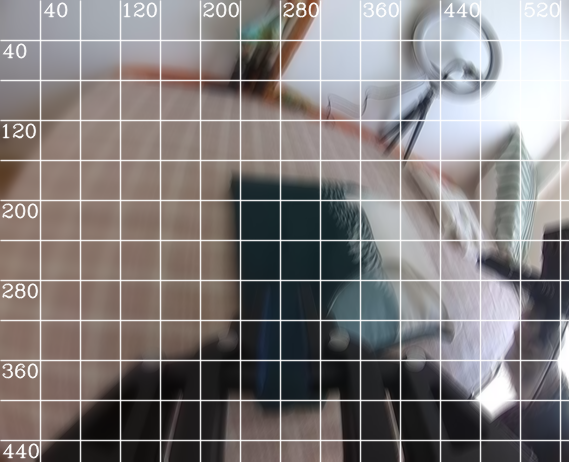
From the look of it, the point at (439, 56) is 0.427 m from the camera.
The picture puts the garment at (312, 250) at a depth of 0.232 m.
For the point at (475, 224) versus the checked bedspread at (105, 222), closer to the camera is the checked bedspread at (105, 222).
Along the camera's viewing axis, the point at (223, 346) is 0.072 m out.
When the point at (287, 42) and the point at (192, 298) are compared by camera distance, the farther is the point at (287, 42).
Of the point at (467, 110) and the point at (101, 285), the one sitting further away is the point at (467, 110).
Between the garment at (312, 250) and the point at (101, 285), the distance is 0.187 m.
